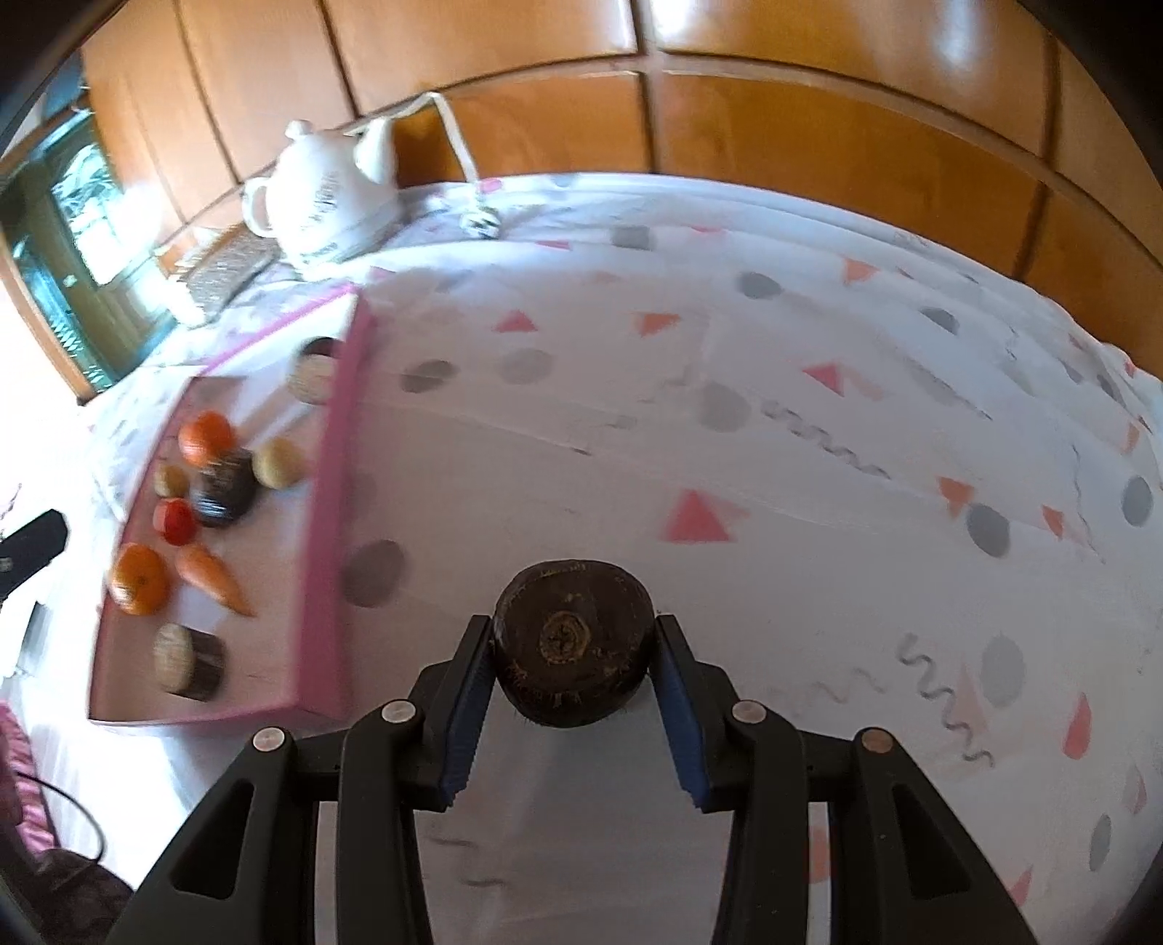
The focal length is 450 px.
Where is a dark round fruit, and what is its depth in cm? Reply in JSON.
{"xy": [571, 624], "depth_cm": 10.4}
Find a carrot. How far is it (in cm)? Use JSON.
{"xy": [200, 565], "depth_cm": 15.8}
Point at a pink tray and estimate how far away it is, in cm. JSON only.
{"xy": [288, 529], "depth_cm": 18.3}
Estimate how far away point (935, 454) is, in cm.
16.6
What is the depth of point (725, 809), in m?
0.06
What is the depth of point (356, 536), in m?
0.18
